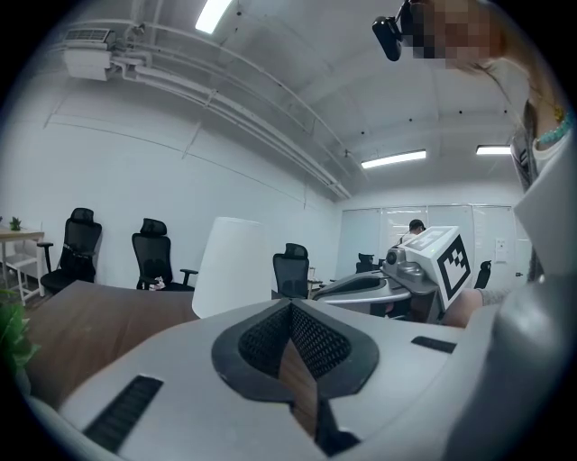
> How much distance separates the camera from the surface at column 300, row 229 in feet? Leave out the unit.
10.0
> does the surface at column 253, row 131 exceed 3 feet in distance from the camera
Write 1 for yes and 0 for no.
1
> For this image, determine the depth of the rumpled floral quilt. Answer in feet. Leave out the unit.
not in this picture
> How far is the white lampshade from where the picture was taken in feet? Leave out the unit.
0.7
